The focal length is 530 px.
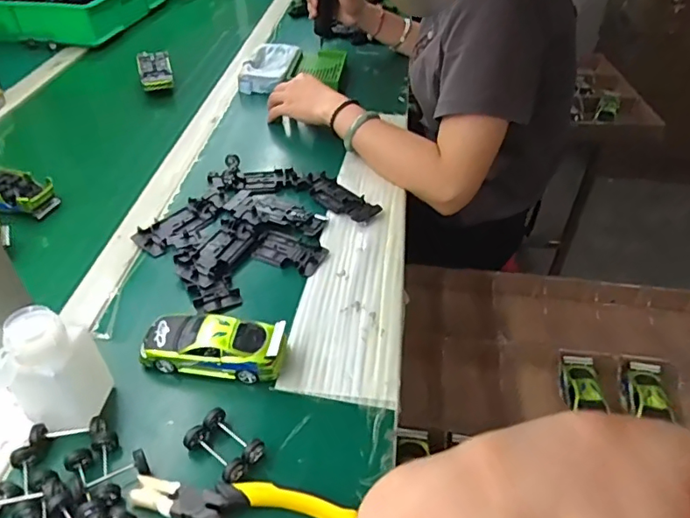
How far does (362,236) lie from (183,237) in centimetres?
20.6

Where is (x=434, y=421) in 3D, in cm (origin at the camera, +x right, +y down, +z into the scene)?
(12.1, 21.9, 72.1)

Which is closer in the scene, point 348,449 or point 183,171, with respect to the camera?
point 348,449

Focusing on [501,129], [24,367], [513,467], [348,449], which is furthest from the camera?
[501,129]

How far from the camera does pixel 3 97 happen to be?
2.771 ft

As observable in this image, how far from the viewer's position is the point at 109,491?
1.291 feet

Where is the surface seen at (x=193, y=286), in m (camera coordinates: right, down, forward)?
(-0.157, 0.029, 0.557)

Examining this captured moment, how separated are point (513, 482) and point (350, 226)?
560 mm

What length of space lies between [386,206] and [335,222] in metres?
0.071

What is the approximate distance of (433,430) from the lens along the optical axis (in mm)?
671

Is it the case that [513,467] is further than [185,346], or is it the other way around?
[185,346]

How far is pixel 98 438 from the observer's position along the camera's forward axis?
0.422 meters

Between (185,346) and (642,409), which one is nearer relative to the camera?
(185,346)

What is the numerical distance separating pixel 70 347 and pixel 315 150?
0.484 meters

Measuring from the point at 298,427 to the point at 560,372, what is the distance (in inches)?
17.74

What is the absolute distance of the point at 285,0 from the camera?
1.256 m

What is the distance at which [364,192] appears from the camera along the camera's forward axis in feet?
2.254

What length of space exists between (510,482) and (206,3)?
1.506m

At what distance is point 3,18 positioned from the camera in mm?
1016

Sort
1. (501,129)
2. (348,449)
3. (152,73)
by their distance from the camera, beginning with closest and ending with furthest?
(348,449), (501,129), (152,73)

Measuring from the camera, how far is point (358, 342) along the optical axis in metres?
0.515

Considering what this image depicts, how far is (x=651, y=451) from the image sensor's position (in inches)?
3.47

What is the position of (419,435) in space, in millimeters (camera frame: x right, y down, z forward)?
(94, 220, 668)
